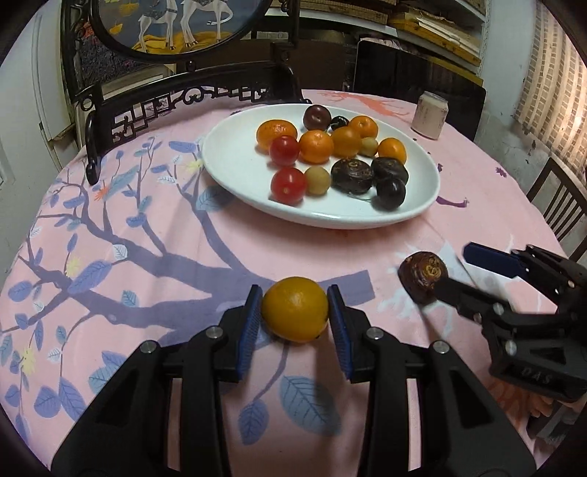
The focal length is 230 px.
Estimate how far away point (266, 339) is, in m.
0.121
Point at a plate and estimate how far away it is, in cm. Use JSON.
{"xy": [233, 161], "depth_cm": 22.0}
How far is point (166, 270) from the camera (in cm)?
14.0
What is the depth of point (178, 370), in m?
0.063
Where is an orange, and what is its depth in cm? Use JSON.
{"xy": [316, 146], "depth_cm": 22.0}
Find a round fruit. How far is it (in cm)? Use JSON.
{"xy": [294, 307], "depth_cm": 10.4}
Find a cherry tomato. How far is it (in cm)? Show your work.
Position in the image: (288, 182)
Edge pixels: (271, 181), (306, 190)
Apparent size = √((306 - 271)² + (190 - 181)²) = 36 px
True size ≈ 2.8 cm
Distance from the camera = focal length × true size / apparent size = 230 × 2.8 / 36 = 17.9 cm
